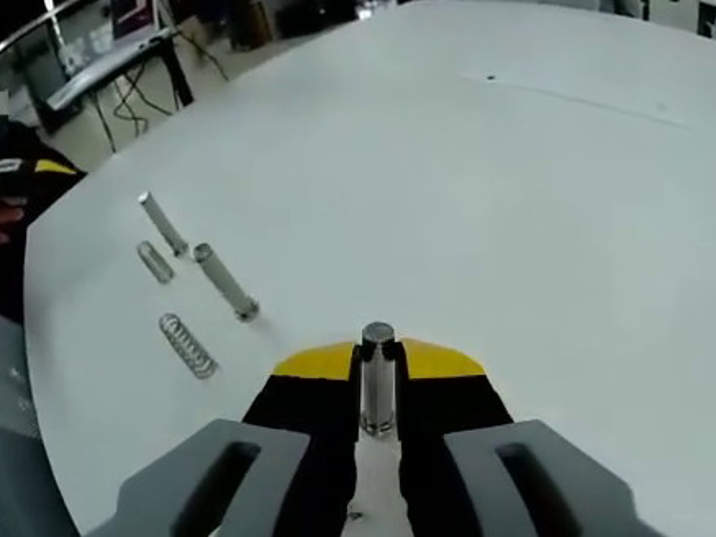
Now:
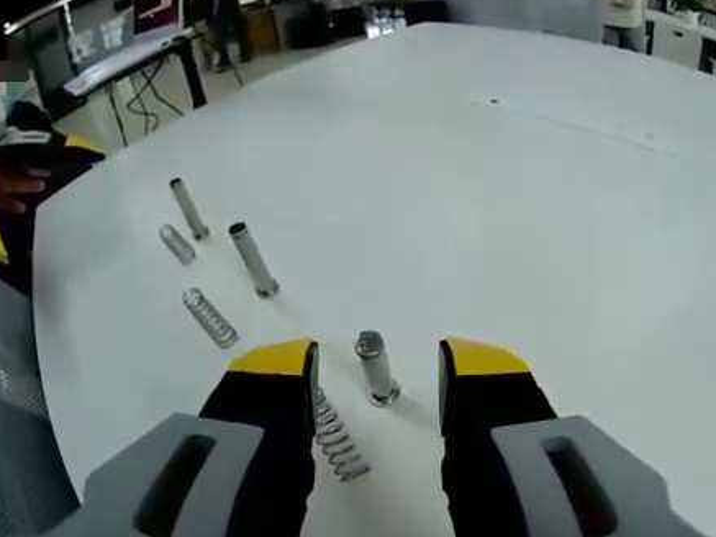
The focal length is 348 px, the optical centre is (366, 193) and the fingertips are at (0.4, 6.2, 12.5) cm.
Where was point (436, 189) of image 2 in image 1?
[434, 180]
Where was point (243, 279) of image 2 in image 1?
[221, 300]
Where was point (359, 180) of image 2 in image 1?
[349, 176]
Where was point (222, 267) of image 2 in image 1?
[199, 288]
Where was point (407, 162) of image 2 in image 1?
[401, 152]
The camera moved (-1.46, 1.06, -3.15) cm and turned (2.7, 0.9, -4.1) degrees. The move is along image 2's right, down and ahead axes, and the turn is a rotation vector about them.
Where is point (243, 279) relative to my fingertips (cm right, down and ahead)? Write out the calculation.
In image 1: (221, 300)
Lens distortion: too large to triangulate
Depth ≈ 23.8 cm
Right of the camera ≈ -9.1 cm
Down from the camera ≈ 6.3 cm
From the fingertips = (right, down, depth) - fingertips = (-9.1, 6.3, 23.8) - (0.4, 6.2, 12.5) = (-9.5, 0.1, 11.3) cm
Between the fingers? no
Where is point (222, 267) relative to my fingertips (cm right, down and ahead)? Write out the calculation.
In image 1: (199, 288)
Lens distortion: too large to triangulate
Depth ≈ 25.0 cm
Right of the camera ≈ -11.3 cm
Down from the camera ≈ 5.8 cm
From the fingertips = (right, down, depth) - fingertips = (-11.3, 5.8, 25.0) - (0.4, 6.2, 12.5) = (-11.7, -0.4, 12.5) cm
Between the fingers? no
